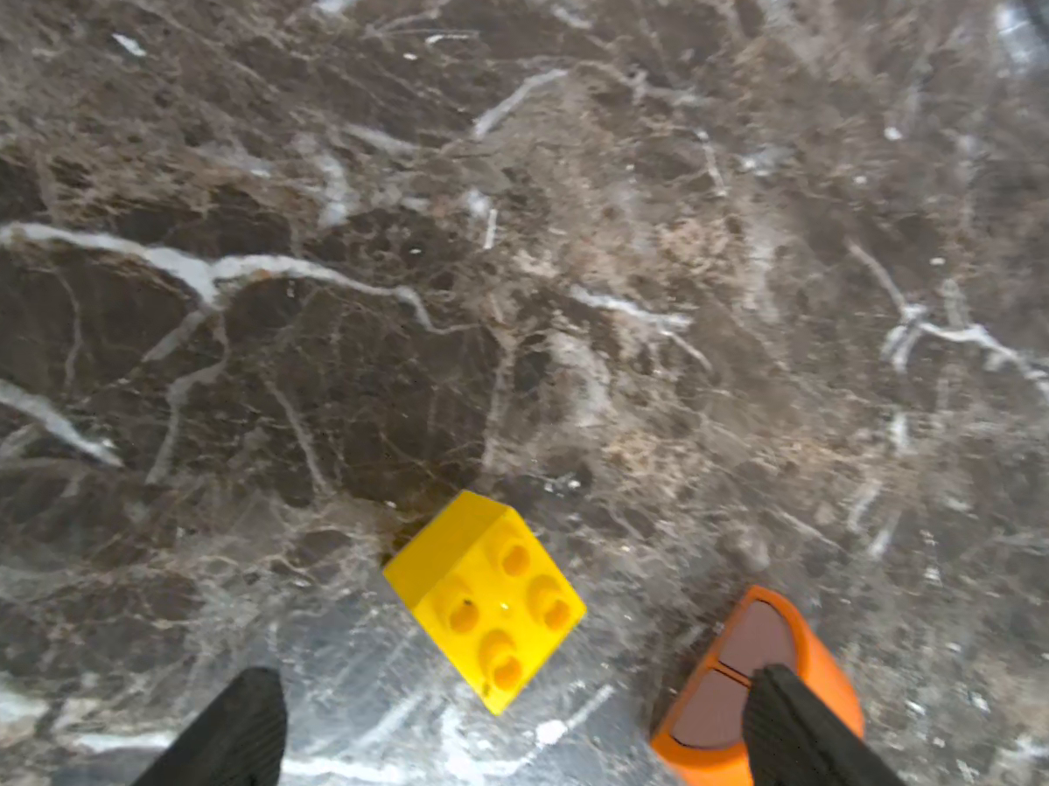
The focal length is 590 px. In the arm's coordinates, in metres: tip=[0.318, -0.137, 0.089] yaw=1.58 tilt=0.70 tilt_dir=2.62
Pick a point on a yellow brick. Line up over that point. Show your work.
Yellow brick: pixel (479, 584)
Where the gripper would land: (444, 636)
Offset right in the image ~ 0.008 m
Offset up in the image ~ 0.010 m
Image right, in the arm's axes = (cos(yaw), sin(yaw)) = (cos(1.58), sin(1.58)) = (-0.009, 1.000)
Image up, in the arm's axes = (-sin(yaw), cos(yaw)) = (-1.000, -0.009)
Move = offset right * image right + offset up * image up = 0.008 * (-0.009, 1.000) + 0.010 * (-1.000, -0.009) = (-0.010, 0.008) m
Goal = tip + move = (0.318, -0.137) + (-0.010, 0.008) = (0.308, -0.129) m
Length of the move = sqrt((-0.010)**2 + 0.008**2) = 0.013 m
Lined up to begin with (within 0.02 m)? 0.013 < 0.02, so yes
